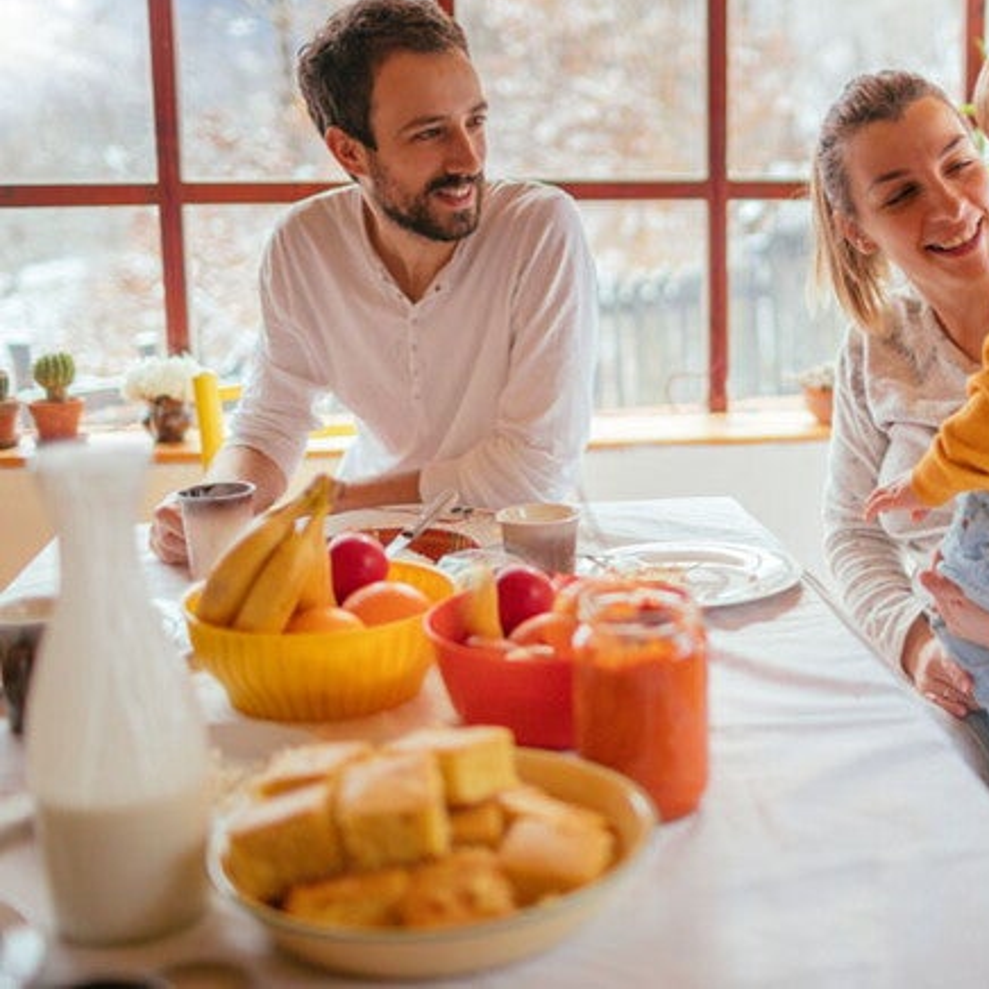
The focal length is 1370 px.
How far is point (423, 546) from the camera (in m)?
1.57
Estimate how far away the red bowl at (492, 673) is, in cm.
102.7
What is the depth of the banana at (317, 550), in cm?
110.5
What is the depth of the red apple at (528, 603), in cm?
112.9
